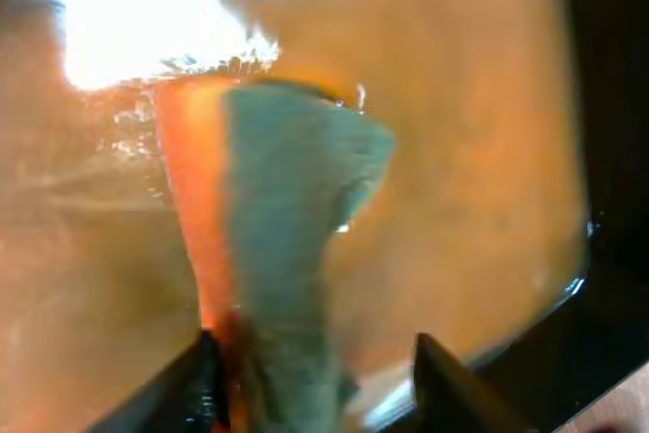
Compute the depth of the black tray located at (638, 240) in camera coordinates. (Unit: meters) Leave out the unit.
0.148

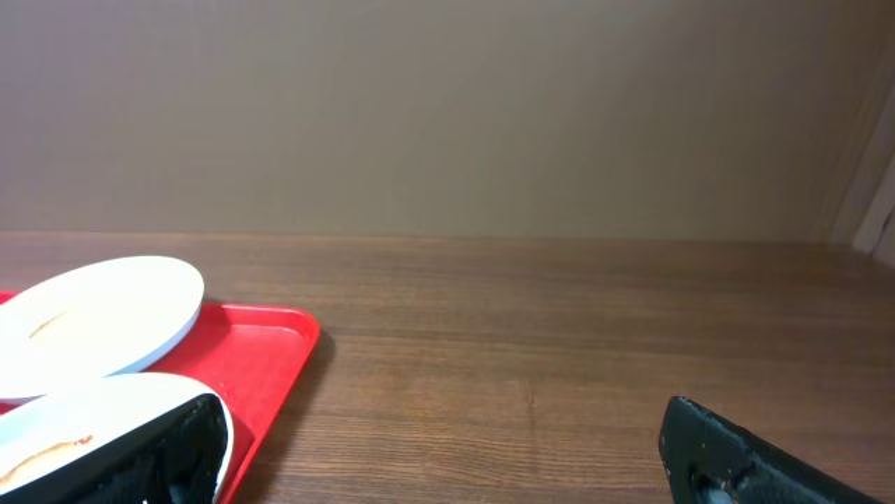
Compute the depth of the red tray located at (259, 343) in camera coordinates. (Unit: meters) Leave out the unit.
0.409

